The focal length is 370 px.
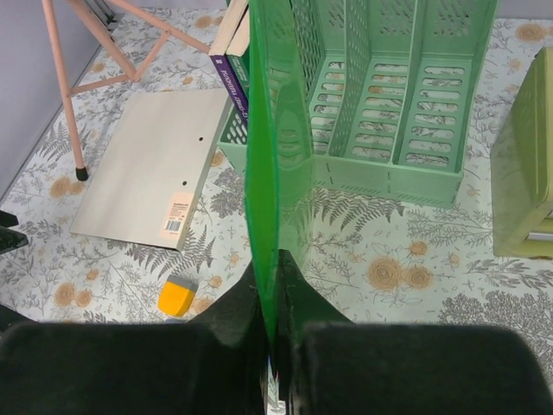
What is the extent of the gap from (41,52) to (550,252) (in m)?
1.011

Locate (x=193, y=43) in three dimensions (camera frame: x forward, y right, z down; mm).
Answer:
(643, -142, -282)

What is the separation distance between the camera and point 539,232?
15.12 inches

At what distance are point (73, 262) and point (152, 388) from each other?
68.8 cm

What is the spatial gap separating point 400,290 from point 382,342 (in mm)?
476

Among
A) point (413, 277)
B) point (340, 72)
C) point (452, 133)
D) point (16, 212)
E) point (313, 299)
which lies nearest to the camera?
point (313, 299)

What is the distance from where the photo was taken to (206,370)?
3.4 cm

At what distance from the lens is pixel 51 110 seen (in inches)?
34.55

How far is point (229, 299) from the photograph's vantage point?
9.3 centimetres

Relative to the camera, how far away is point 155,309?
0.552m

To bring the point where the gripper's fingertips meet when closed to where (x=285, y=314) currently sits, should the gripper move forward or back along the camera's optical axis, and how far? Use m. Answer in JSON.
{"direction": "back", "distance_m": 0.065}

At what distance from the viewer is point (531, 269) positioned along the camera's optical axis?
44.6cm

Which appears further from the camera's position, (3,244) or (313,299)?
(3,244)

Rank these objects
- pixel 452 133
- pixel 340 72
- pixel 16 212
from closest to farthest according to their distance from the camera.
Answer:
pixel 452 133 < pixel 340 72 < pixel 16 212

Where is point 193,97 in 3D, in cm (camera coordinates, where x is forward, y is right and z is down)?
(70.1, -15.7, -20.6)

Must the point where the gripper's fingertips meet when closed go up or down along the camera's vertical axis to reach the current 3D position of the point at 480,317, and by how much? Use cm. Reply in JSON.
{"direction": "down", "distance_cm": 11.0}

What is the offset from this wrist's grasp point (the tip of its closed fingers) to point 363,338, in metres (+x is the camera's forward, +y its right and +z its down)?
(-0.117, 0.009, -0.009)

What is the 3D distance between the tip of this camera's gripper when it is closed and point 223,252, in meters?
0.423

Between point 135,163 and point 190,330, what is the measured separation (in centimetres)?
69.9

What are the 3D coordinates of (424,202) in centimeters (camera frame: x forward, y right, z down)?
(50.8, 20.1, -0.6)

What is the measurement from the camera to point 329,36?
63.3cm

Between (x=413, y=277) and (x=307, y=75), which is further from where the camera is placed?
(x=307, y=75)

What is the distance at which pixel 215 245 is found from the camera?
1.871 feet

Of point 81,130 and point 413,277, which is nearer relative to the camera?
point 413,277

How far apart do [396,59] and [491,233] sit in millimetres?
322

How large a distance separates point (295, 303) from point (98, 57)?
3.094 ft

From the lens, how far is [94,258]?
61.9cm
